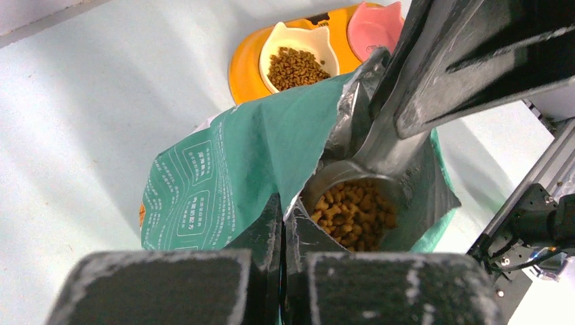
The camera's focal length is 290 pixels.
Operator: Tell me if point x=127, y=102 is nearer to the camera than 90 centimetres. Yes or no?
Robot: Yes
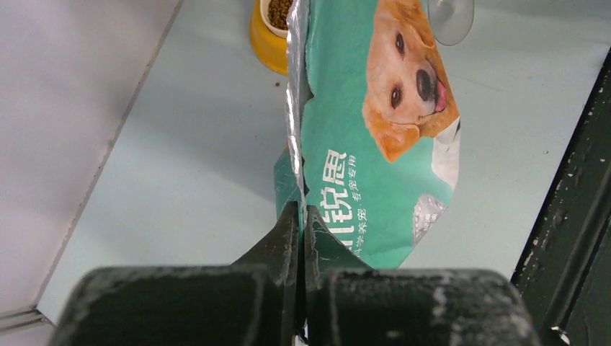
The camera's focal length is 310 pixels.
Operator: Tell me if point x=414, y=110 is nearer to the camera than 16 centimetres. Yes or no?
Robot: No
